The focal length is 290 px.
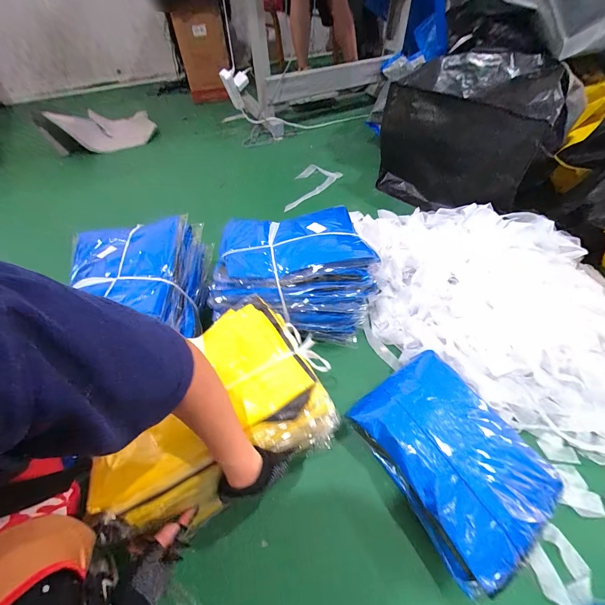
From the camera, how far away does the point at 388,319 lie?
783 millimetres

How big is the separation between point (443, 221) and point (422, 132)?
38.6 centimetres

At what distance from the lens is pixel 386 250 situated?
2.718 feet

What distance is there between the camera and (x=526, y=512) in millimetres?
467

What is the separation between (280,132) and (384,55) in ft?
2.363

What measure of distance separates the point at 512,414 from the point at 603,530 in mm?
215

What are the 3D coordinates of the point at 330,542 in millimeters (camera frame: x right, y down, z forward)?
(48, 415, 510)

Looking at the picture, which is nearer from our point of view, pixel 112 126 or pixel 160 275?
pixel 160 275

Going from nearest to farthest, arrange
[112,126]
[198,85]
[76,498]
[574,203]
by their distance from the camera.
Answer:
[76,498] → [574,203] → [112,126] → [198,85]

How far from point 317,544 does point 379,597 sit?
11.4 cm

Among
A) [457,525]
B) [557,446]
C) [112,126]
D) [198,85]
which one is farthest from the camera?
[198,85]

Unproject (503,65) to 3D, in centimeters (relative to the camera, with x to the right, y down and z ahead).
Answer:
(59.5, -70.0, 87.2)

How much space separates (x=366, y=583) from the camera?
473 mm

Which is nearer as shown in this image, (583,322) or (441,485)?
(441,485)

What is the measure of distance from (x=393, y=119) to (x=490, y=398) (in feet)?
3.113

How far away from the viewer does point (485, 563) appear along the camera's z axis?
42.5 cm

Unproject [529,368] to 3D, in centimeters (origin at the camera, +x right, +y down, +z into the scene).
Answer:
(45.7, 13.4, 59.5)

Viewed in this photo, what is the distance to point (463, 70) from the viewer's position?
2.924ft

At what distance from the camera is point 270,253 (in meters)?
0.654

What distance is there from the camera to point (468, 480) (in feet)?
1.564

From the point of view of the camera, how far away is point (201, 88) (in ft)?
6.517

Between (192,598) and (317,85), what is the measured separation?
190.0 centimetres

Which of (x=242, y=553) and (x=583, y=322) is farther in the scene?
(x=583, y=322)
